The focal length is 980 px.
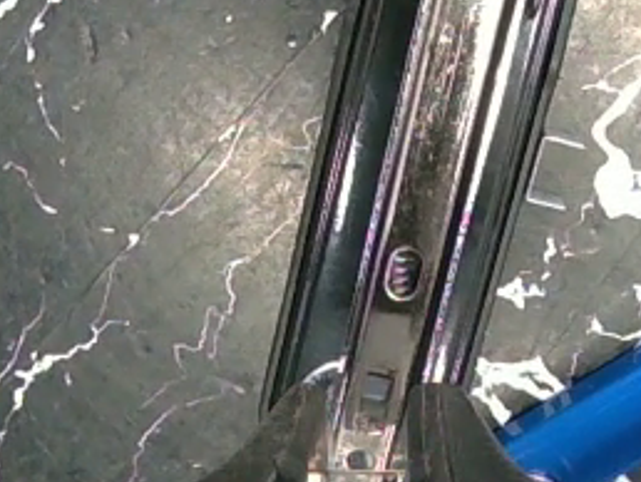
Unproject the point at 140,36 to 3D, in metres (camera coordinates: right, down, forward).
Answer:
(-0.033, -0.038, 0.189)

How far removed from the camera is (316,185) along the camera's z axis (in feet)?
0.619

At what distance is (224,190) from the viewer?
0.645ft

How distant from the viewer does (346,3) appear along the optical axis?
18.2cm

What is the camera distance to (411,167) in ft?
0.531

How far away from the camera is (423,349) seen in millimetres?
170

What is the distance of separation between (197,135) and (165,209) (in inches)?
0.67

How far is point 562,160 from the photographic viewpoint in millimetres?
185

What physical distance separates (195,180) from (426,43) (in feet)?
0.202

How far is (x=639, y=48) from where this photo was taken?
0.177m

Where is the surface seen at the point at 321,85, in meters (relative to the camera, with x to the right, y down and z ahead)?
(0.001, -0.029, 0.187)

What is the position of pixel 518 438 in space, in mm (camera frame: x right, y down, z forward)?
(41, 40, 196)

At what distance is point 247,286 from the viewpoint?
0.665 feet

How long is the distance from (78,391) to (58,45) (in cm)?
7.3

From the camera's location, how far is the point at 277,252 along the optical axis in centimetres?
19.9

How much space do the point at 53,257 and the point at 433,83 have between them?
0.092 meters
